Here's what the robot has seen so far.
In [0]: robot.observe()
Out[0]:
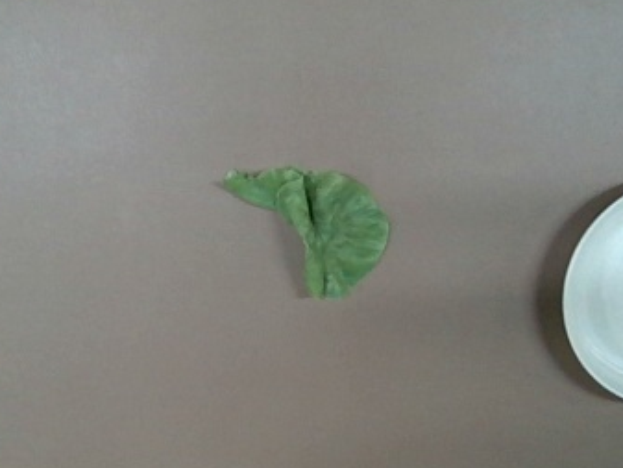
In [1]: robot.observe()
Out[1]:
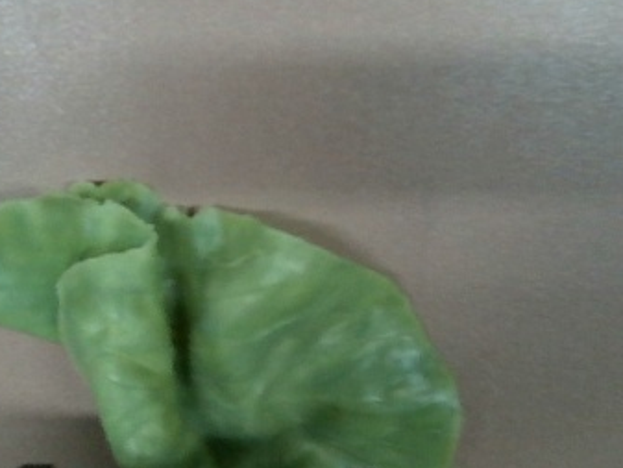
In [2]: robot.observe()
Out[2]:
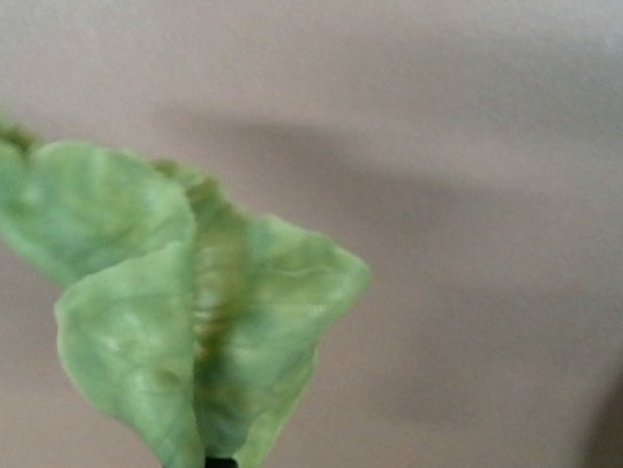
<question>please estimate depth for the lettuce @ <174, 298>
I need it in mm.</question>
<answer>140mm</answer>
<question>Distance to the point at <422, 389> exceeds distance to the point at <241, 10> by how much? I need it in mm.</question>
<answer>53mm</answer>
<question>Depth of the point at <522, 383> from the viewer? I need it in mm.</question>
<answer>318mm</answer>
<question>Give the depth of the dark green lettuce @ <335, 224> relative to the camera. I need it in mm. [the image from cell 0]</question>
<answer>612mm</answer>
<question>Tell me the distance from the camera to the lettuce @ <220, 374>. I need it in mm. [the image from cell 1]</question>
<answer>157mm</answer>
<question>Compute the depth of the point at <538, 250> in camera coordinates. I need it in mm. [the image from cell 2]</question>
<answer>299mm</answer>
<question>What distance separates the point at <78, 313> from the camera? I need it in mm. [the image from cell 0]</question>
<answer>609mm</answer>
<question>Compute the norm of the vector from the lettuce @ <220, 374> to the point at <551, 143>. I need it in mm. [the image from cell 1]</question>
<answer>90mm</answer>
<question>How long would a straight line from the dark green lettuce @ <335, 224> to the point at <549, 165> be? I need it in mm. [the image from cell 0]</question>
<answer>188mm</answer>
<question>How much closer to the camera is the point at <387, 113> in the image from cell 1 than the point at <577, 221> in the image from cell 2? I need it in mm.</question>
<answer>136mm</answer>
